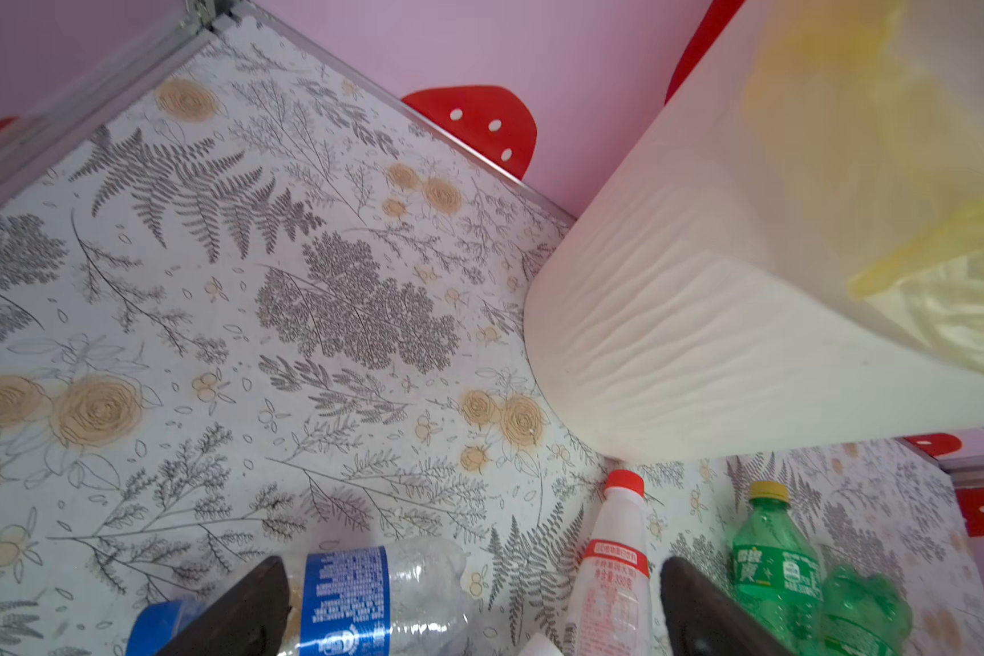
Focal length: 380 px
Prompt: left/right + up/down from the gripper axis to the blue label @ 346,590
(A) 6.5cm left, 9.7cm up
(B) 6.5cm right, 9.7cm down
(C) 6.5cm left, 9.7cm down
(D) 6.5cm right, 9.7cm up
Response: C

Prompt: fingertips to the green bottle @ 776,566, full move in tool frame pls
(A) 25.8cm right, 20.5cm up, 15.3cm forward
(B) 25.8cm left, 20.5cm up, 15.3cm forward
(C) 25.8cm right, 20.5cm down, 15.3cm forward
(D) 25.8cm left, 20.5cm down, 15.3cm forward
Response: C

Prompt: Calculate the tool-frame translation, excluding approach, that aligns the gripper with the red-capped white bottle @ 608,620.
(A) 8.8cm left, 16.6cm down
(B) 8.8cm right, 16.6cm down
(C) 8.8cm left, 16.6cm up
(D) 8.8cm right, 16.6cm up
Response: B

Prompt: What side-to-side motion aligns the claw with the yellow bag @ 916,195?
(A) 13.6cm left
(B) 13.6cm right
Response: B

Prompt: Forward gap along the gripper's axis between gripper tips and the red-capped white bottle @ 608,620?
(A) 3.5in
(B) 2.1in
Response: A

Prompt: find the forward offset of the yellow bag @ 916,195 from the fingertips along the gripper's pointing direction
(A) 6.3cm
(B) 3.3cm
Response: A

